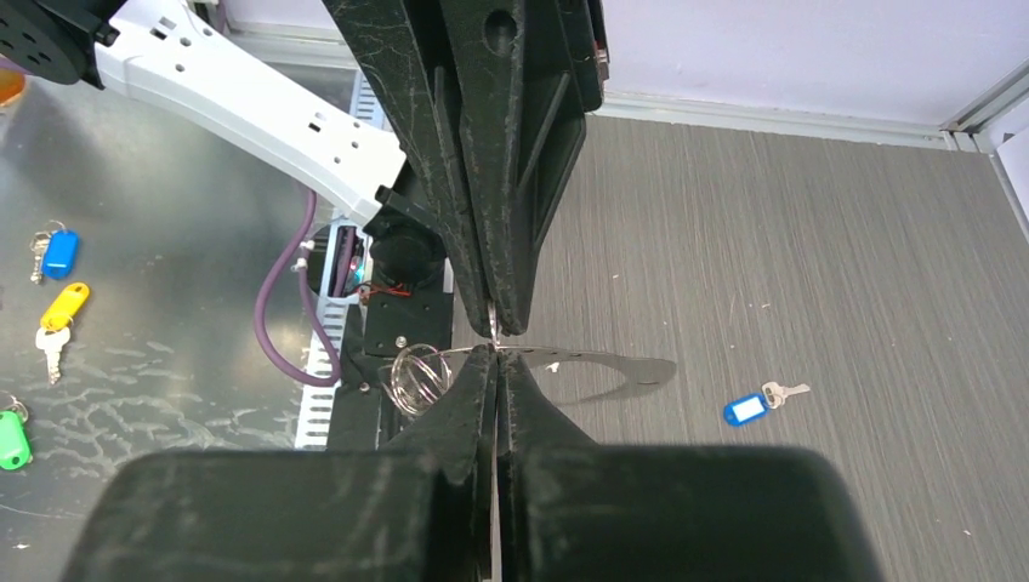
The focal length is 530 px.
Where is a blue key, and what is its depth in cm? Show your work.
Position in the image: (58, 260)
Endpoints: (54, 278), (66, 229)
Size in the image = √((66 − 54)² + (278 − 229)²) = 50 px
Real size ≈ 4.7 cm
Distance = focal length × real size / size in the image = 530 × 4.7 / 50 = 49.8 cm
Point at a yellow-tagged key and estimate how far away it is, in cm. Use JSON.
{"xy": [66, 306], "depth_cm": 46.0}
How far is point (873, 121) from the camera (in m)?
0.726
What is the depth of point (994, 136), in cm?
71.8
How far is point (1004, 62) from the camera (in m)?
0.666
